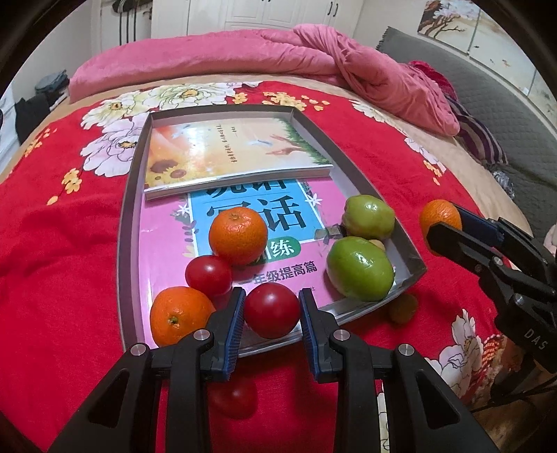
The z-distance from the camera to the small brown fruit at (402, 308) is 14.6 cm.
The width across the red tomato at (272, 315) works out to 3.0 cm.
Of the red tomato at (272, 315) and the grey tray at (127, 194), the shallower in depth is the red tomato.
